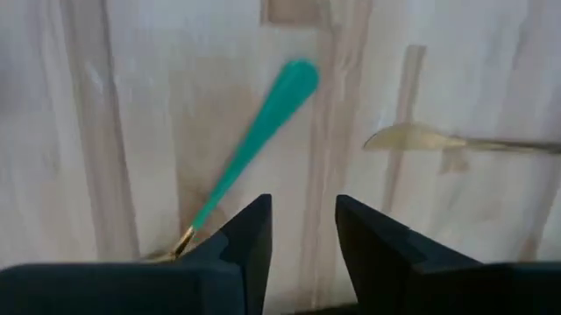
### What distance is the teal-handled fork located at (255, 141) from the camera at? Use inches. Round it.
about 6 in

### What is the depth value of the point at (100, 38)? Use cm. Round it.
about 13 cm

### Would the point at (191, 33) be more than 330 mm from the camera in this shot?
no

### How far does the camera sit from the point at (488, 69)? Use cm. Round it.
about 19 cm

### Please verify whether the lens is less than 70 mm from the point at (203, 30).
no

